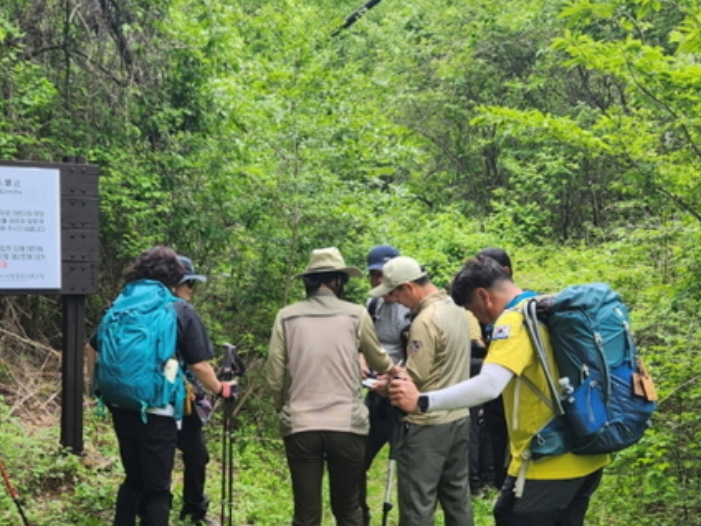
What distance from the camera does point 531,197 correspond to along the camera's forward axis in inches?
688

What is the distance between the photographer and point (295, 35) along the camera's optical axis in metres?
10.8

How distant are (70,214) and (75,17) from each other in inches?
141

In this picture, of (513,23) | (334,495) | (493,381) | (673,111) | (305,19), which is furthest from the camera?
(513,23)

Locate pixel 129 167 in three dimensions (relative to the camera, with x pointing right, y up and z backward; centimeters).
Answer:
(-254, 107, -857)

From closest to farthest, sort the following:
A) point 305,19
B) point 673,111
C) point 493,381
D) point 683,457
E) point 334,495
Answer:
point 493,381 → point 334,495 → point 673,111 → point 683,457 → point 305,19

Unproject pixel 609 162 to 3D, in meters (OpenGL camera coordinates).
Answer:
(4.94, 1.83, -16.05)

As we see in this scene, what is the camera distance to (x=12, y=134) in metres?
7.66

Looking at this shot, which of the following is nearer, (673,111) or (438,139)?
(673,111)

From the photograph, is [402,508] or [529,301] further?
[402,508]

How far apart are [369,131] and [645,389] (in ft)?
22.0

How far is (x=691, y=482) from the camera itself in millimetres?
6684

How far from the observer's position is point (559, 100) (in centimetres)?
1731

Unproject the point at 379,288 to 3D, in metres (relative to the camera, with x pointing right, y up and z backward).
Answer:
(0.18, -0.20, -5.49)

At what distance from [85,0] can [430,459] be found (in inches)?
271

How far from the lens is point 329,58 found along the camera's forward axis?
11.0m

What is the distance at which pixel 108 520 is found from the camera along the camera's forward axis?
5.54 metres

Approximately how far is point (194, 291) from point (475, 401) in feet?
20.4

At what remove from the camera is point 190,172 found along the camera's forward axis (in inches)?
364

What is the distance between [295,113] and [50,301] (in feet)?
12.2

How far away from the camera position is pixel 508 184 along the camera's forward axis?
59.1ft

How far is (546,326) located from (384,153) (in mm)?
6700
